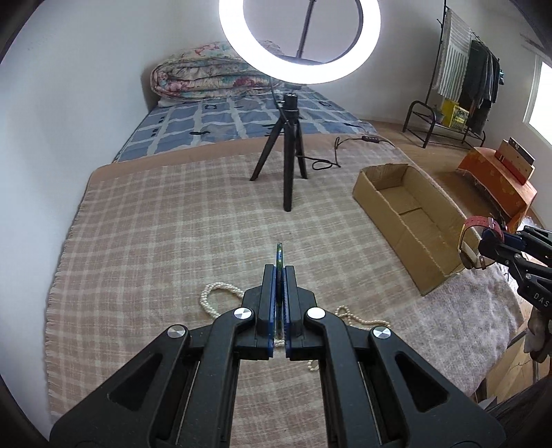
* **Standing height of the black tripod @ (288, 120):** 7.0 in
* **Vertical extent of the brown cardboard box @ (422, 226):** 2.6 in
